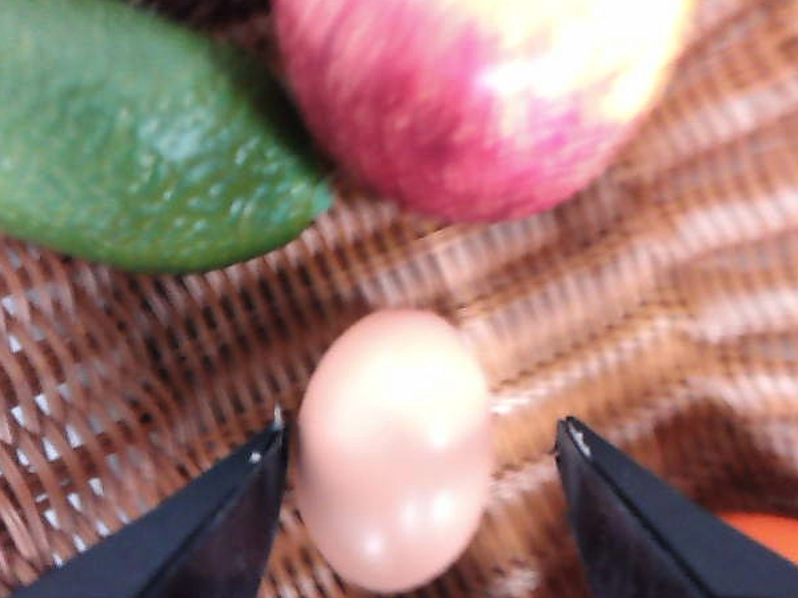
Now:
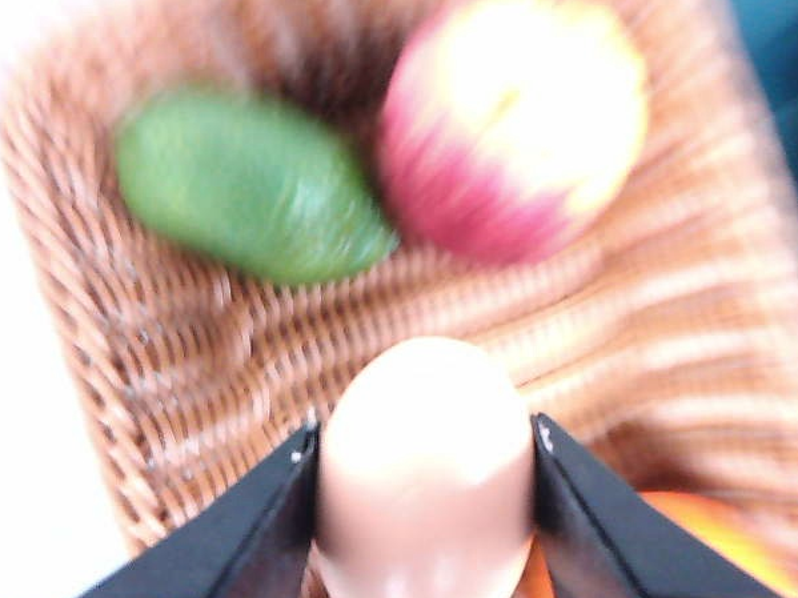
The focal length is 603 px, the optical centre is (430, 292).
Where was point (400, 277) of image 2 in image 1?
[347, 243]
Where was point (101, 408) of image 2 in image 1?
out of view
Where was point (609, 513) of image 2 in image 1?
on the gripper
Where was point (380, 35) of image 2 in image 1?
out of view
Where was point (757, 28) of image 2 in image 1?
out of view
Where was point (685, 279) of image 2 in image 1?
[759, 216]
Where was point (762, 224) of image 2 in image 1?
out of view
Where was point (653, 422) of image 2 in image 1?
[708, 413]
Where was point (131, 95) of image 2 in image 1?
out of view
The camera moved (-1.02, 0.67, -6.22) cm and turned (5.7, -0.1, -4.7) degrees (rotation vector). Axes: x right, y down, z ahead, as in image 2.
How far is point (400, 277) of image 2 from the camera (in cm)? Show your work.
In image 1: (347, 243)
Lens distortion: small
Corrected for the turn = (347, 243) rotated by (-5.7, 0.1, 4.7) degrees = (350, 296)
Shift in x = 350 − 400 = -50 px
Pixels from centre = 350 − 430 = -80 px
Depth = (focal length × move right − pixels from centre × move ahead) ÷ shift = (603 × (-1.02) − (-80) × (-6.22)) ÷ (-50) = (-615.06 − 497.6) ÷ (-50) = -1112.66 ÷ (-50) = 22.3 cm
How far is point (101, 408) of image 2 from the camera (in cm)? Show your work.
In image 1: out of view, so can't triangulate
Depth by eye ≈ 16.4 cm
